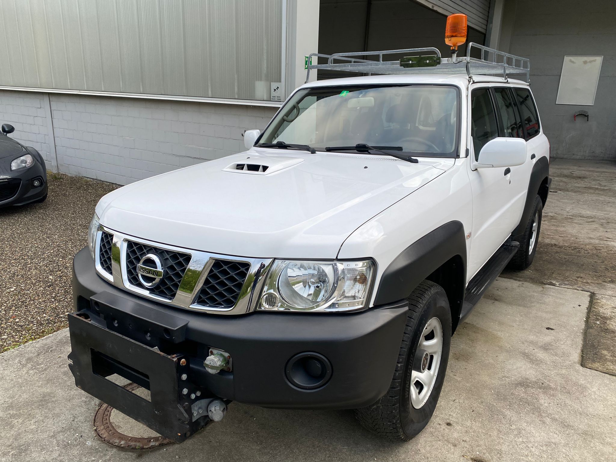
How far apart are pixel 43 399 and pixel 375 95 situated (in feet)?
9.33

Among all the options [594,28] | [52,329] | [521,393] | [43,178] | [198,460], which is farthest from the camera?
[594,28]

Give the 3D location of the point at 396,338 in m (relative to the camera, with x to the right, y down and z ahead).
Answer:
(0.36, 0.43, 1.94)

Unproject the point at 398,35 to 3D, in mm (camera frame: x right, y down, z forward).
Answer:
(2891, -6249, 15320)

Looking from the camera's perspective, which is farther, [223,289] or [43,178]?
[43,178]

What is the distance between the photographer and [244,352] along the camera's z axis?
1.81 meters

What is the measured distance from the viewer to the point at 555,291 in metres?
4.43

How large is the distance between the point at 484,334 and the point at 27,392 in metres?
3.09

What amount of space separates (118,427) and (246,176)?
1521mm

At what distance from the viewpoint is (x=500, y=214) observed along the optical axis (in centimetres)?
350

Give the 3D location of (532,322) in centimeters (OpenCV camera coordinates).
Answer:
(178, 73, 381)

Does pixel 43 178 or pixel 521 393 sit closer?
pixel 521 393

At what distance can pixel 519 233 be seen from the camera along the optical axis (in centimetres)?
441

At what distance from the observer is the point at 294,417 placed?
8.75 ft

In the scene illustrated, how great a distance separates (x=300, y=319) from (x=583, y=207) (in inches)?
292

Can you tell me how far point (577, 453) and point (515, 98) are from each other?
315cm

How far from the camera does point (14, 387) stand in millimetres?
2865

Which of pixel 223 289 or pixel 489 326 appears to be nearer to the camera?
pixel 223 289

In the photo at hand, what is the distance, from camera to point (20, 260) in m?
4.96

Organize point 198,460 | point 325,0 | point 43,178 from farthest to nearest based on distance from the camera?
1. point 325,0
2. point 43,178
3. point 198,460

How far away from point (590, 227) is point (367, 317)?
5984mm

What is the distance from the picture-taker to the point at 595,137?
1307 cm

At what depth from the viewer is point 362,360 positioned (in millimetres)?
1814
